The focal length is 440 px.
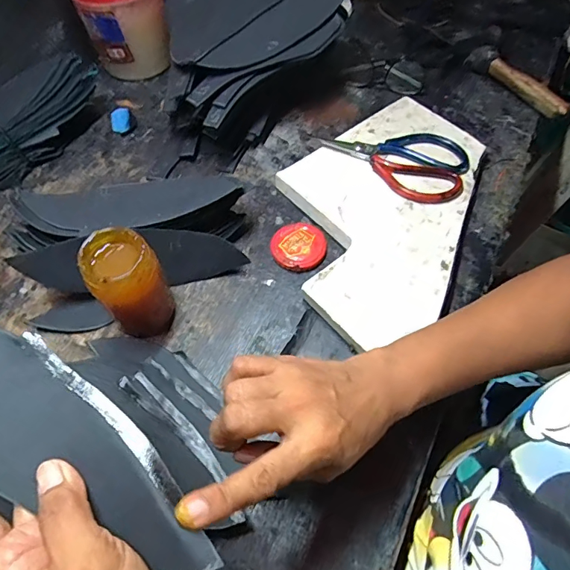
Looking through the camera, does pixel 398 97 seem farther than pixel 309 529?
Yes

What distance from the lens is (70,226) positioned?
1.420 ft

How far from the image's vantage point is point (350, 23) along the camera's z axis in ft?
2.335

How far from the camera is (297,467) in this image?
24.0 cm

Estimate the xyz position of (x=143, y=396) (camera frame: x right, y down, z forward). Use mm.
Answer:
(-126, 99, 388)

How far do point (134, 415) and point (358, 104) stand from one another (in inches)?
19.33

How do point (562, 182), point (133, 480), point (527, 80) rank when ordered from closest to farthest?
1. point (133, 480)
2. point (527, 80)
3. point (562, 182)

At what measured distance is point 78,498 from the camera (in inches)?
8.31

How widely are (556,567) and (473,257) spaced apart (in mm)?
318

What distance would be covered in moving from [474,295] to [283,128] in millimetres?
325

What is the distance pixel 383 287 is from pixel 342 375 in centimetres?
15.6

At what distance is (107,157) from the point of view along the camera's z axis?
0.565m

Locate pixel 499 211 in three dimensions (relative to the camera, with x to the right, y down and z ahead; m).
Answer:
(0.247, -0.085, 0.503)

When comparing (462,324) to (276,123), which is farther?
(276,123)

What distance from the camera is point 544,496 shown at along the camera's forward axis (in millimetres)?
232

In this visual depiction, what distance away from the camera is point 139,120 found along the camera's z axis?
1.969ft

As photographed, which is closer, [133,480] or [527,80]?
[133,480]

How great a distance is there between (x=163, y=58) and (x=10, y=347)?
0.525m

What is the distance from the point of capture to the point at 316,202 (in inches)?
19.12

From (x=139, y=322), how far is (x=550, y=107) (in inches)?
22.48

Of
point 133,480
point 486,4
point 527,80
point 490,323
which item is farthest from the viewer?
point 486,4

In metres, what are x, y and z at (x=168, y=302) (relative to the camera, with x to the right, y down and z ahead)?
(-0.116, 0.017, 0.432)

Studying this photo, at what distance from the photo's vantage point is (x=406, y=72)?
2.034ft
